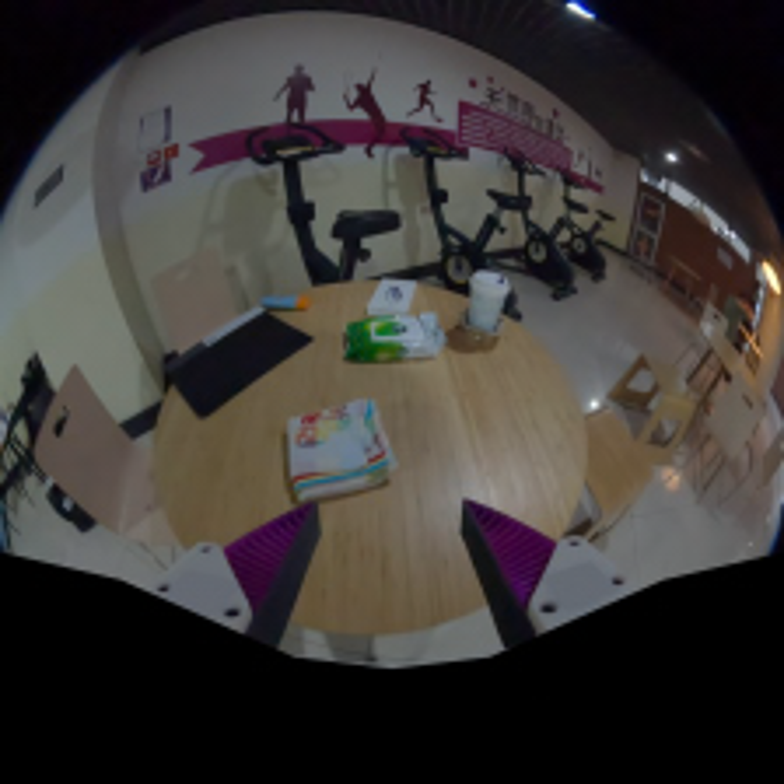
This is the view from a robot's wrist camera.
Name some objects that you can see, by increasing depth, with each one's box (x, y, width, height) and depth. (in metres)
- black folder: [168, 312, 144, 104]; 0.608 m
- white paper cup: [469, 270, 42, 62]; 0.620 m
- green wipes package: [343, 312, 101, 52]; 0.647 m
- white card: [368, 280, 48, 35]; 0.812 m
- wooden chair: [570, 410, 81, 129]; 0.848 m
- black exercise bike: [245, 122, 154, 165]; 1.056 m
- wooden chair: [150, 248, 88, 106]; 1.167 m
- black exercise bike: [399, 130, 126, 188]; 2.059 m
- black exercise bike: [490, 147, 88, 154]; 2.804 m
- black exercise bike: [550, 172, 66, 112]; 3.409 m

